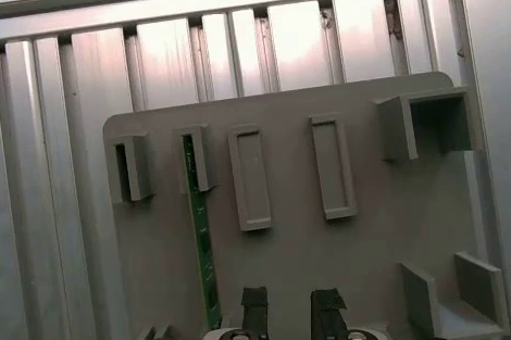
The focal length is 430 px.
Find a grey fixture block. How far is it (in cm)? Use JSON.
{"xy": [444, 113], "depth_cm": 23.6}
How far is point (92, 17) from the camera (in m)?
0.26
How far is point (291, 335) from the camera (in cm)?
24.6
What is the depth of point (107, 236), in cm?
25.3
